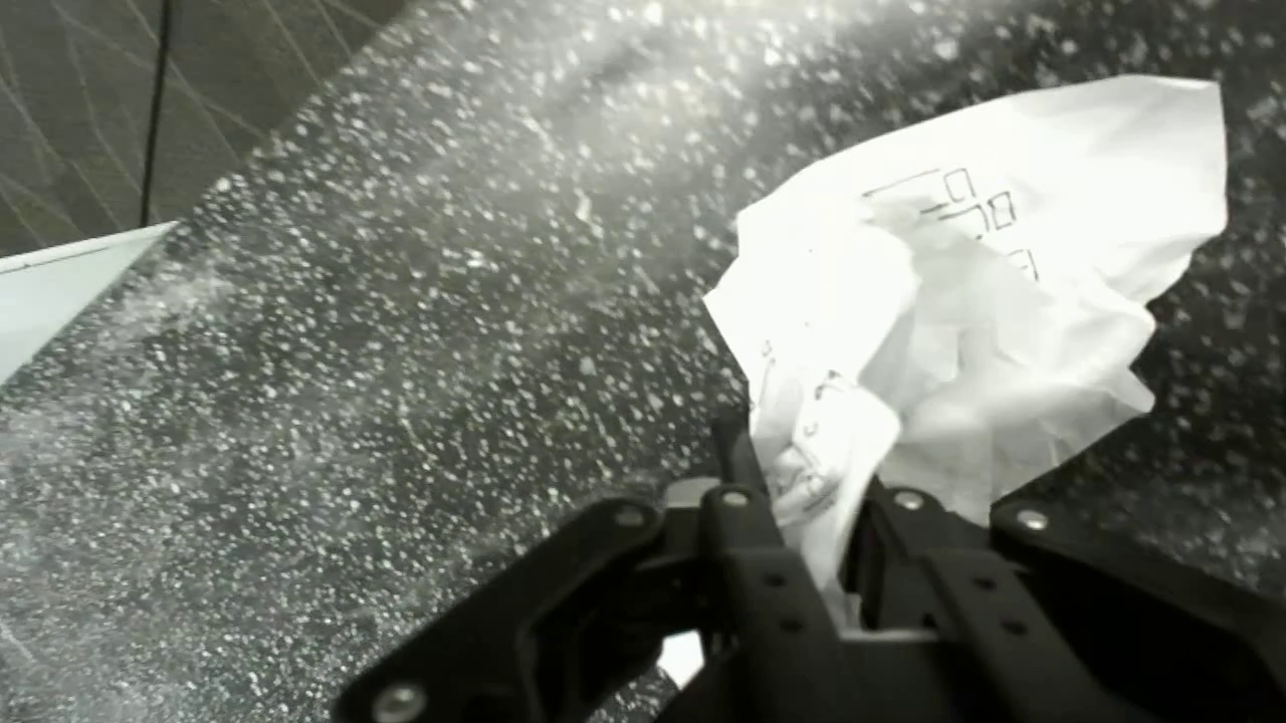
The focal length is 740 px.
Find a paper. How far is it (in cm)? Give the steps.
Position in the image: (957, 257)
Edges: (925, 122), (1060, 461)
Apparent size = sqrt((1060 - 925)^2 + (461 - 122)^2) = 365 px
Actual size ≈ 7.4 cm
Distance from the camera = focal length * actual size / apparent size = 740 * 7.4 / 365 = 15.0 cm
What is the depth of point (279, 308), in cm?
21.4
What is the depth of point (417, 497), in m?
0.224
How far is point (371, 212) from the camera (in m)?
0.192
